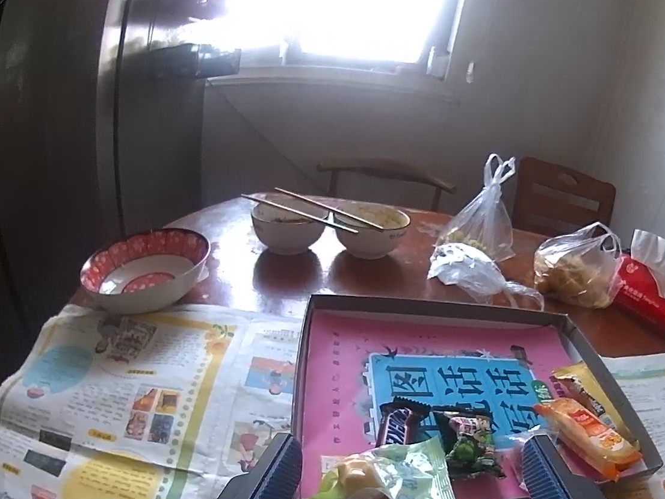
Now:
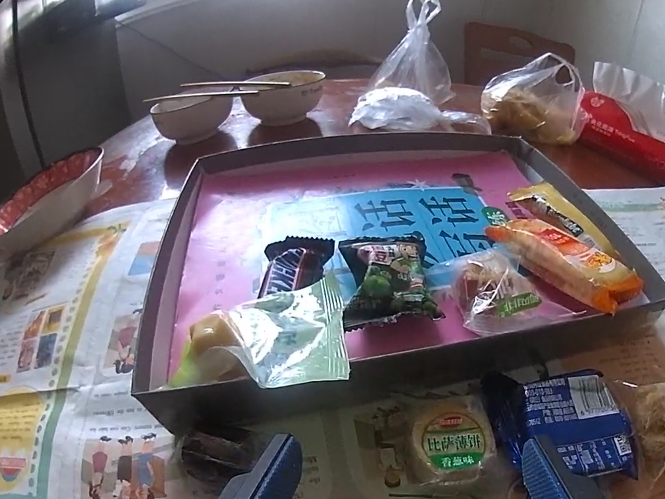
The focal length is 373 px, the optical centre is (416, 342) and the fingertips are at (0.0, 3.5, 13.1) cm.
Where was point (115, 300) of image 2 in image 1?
[233, 405]
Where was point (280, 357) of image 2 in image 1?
[409, 498]
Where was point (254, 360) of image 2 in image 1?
out of view
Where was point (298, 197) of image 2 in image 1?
[392, 351]
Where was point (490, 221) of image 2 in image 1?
[537, 395]
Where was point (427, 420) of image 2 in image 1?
out of view
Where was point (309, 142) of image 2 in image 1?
[402, 302]
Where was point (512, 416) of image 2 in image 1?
out of view
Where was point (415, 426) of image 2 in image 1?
out of view
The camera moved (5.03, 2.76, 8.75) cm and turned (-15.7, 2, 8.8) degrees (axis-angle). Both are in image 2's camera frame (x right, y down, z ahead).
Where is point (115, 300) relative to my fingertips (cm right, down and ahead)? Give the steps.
In image 1: (233, 405)
Lens distortion: too large to triangulate
Depth ≈ 19.3 cm
Right of the camera ≈ -20.6 cm
Down from the camera ≈ -2.9 cm
From the fingertips = (right, down, depth) − fingertips = (-20.6, -2.9, 19.3) − (0.0, 3.5, 13.1) = (-20.6, -6.4, 6.2) cm
Between the fingers? no
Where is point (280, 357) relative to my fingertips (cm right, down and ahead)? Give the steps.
In image 1: (409, 498)
Lens distortion: small
With the camera's turn undone = (409, 498) rotated by (15.7, -2, -8.8) degrees = (412, 388)
Parallax in x = 412 − 280 = 132 px
Pixels from centre = 412 − 416 = -4 px
Depth = (focal length × move right − pixels from centre × move ahead) / parallax = (373 × 5.03 − (-4) × 8.75) / 132 = (1876.19 − (-35)) / 132 = 1911.19 / 132 = 14.5 cm
Right of the camera ≈ -5.5 cm
Down from the camera ≈ 0.6 cm
From the fingertips = (right, down, depth) − fingertips = (-5.5, 0.6, 14.5) − (0.0, 3.5, 13.1) = (-5.5, -2.9, 1.4) cm
Between the fingers? no
